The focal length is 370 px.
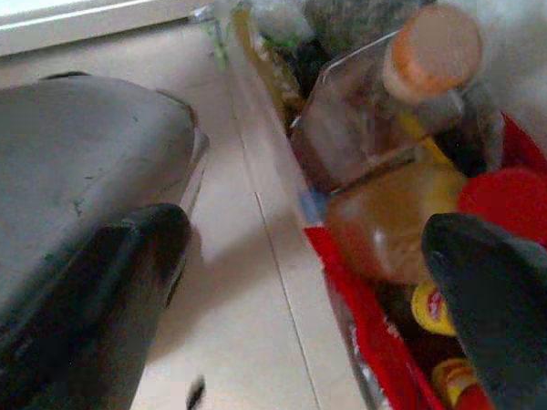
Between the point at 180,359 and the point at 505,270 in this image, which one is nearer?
the point at 505,270

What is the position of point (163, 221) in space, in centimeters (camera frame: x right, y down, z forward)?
(-2.5, 0.4, 8.5)

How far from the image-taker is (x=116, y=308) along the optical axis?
0.062 meters

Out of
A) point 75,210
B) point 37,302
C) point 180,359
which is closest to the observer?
point 37,302

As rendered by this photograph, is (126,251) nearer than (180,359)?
Yes

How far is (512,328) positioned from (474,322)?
0.012 m

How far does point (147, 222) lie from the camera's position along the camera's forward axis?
0.078 m

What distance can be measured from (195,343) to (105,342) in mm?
489

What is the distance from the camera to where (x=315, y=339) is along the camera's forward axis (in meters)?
0.525

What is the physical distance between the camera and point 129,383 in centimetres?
7.3

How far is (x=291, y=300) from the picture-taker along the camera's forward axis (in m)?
0.536

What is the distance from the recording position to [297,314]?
0.532 metres

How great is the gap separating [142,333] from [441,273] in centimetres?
7.2

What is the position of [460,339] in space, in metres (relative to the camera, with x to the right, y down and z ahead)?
(0.043, 0.031, 0.084)

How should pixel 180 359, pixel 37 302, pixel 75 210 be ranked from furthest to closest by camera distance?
pixel 180 359 > pixel 75 210 > pixel 37 302

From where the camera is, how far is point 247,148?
58.4 centimetres

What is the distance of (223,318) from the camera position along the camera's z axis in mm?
524

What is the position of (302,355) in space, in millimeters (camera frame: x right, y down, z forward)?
(40, 212, 519)

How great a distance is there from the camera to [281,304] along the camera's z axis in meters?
0.534

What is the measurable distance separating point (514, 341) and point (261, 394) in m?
0.499

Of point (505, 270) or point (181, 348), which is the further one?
point (181, 348)

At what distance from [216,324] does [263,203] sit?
0.190m
